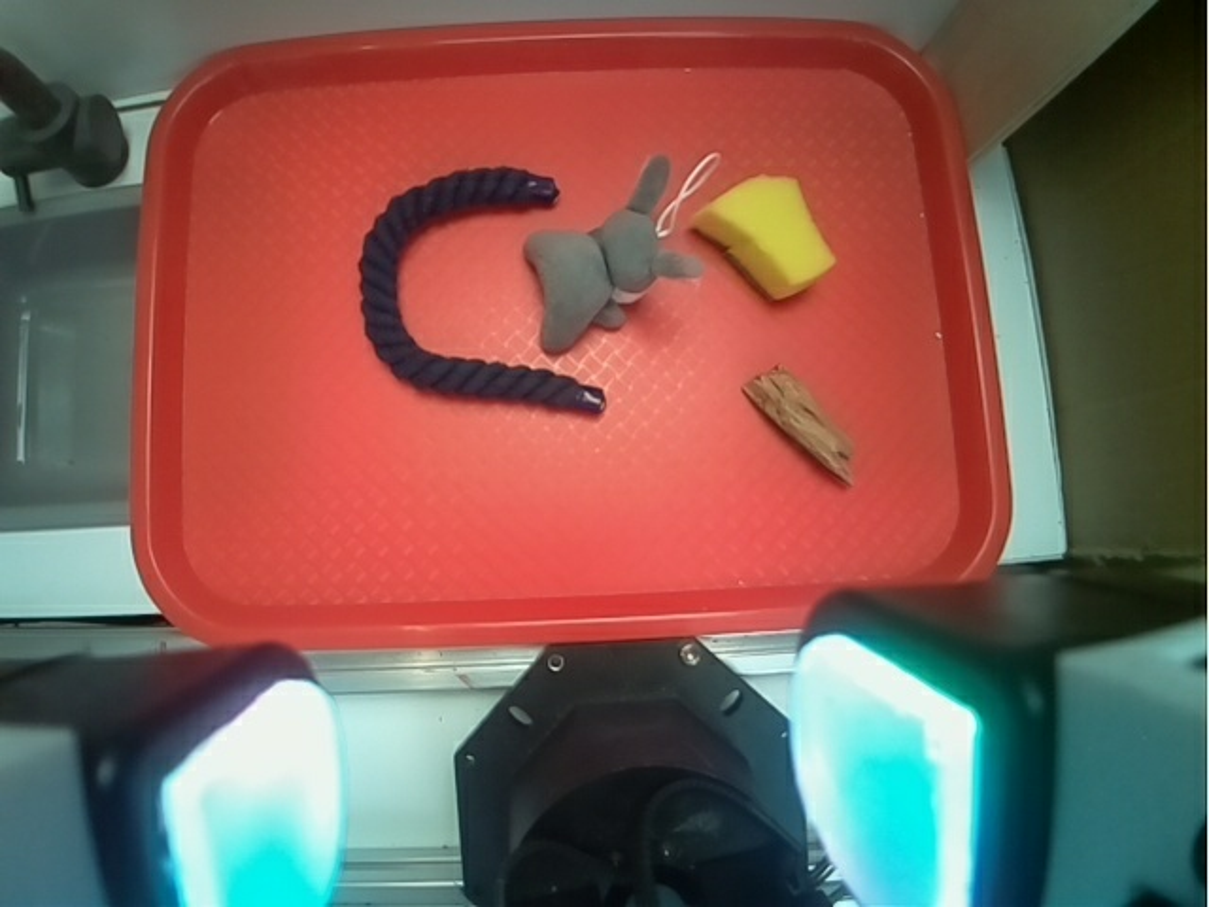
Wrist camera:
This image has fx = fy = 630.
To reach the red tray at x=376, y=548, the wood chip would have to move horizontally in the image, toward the left.
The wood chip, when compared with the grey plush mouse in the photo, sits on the right.
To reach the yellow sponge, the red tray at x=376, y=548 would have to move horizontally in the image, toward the right.
